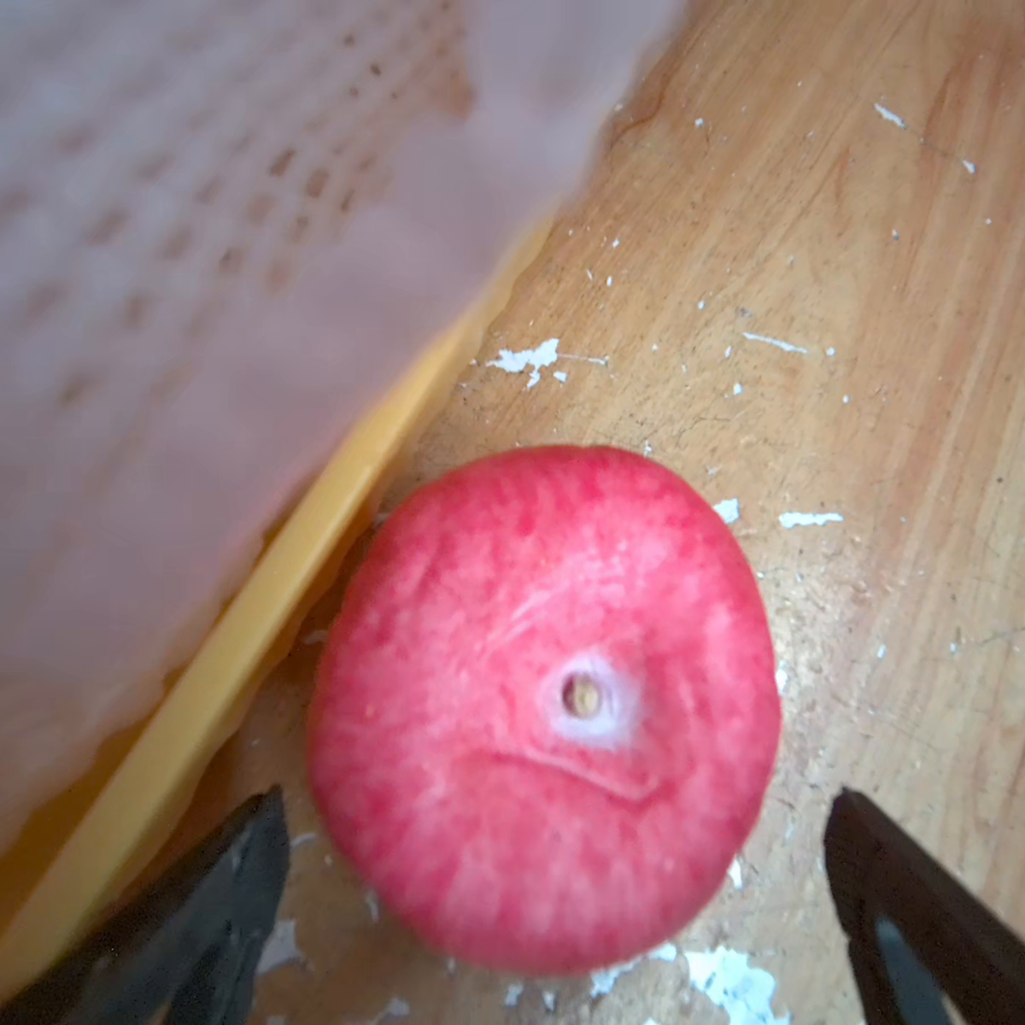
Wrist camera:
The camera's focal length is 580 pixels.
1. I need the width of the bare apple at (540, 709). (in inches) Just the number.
2.4
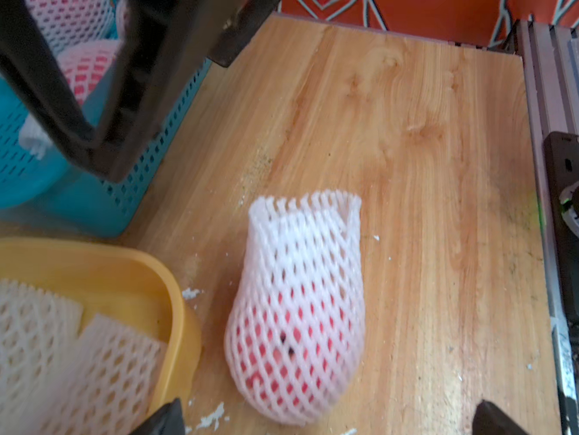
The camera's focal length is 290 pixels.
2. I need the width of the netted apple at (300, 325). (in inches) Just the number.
2.7
